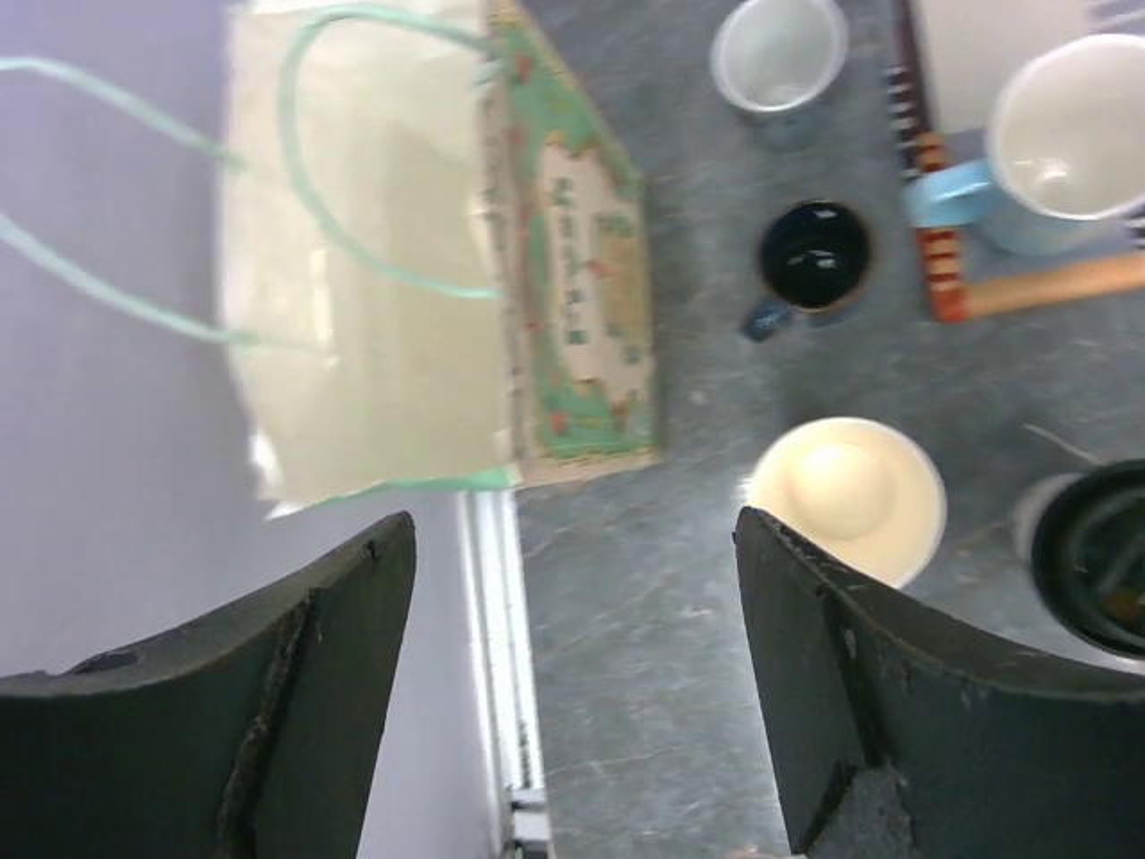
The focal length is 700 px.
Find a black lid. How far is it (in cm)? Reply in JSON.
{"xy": [1092, 532], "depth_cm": 30.7}
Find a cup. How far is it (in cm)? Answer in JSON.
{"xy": [1060, 174], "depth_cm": 40.6}
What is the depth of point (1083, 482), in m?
0.32
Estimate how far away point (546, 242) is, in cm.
31.8
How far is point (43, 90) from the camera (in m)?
0.31
